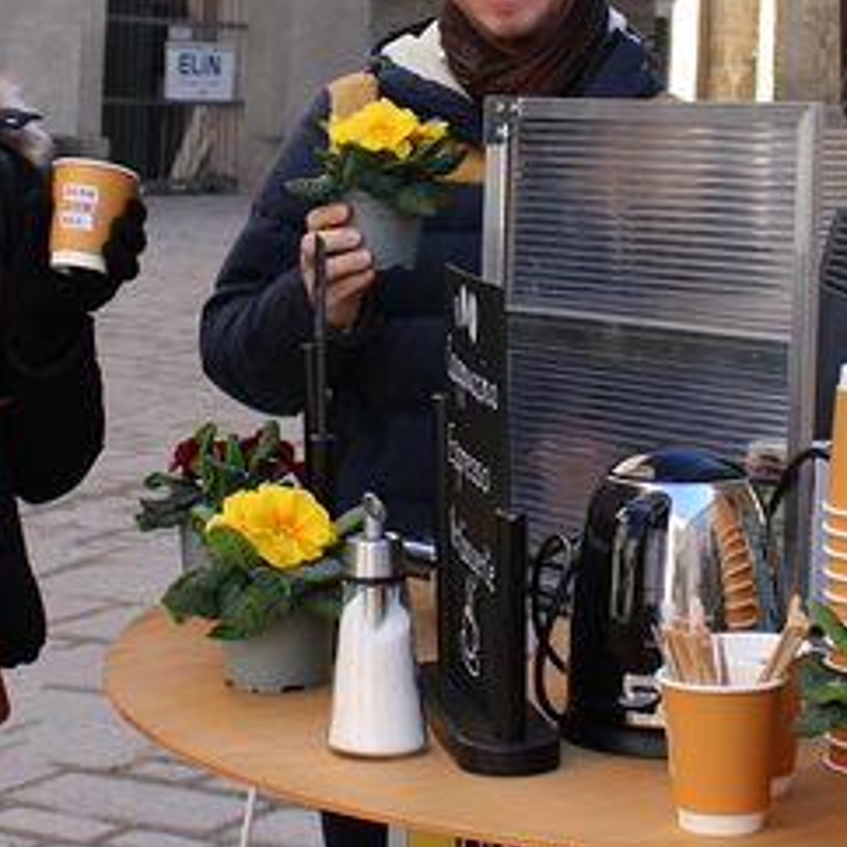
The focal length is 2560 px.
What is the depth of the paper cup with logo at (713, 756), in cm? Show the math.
Edges: (720, 685), (720, 837)
Actual size ≈ 12.6 cm
Size in pixels = 837 - 685 = 152 px
Distance = focal length · actual size / size in pixels = 2560 · 12.6 / 152 = 212.2 cm
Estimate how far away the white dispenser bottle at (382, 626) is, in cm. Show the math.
Edges: (373, 494), (373, 760)
Actual size ≈ 24.6 cm
Size in pixels = 760 - 494 = 266 px
Distance = focal length · actual size / size in pixels = 2560 · 24.6 / 266 = 236.8 cm
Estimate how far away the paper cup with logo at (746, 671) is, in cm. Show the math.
Edges: (733, 631), (790, 790)
Actual size ≈ 14.6 cm
Size in pixels = √((790 - 733)² + (790 - 631)²) = 169 px
Distance = focal length · actual size / size in pixels = 2560 · 14.6 / 169 = 221.2 cm
